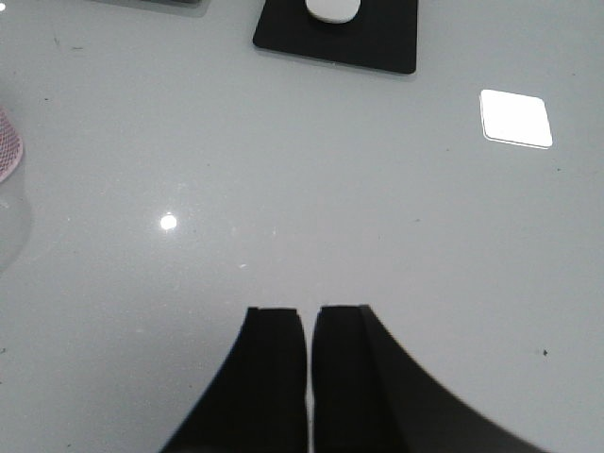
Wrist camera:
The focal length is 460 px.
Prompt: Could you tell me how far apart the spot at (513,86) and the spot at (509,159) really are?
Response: 10.1 centimetres

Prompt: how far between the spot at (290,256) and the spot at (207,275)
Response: 6.0 centimetres

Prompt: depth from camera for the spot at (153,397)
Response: 27.5 centimetres

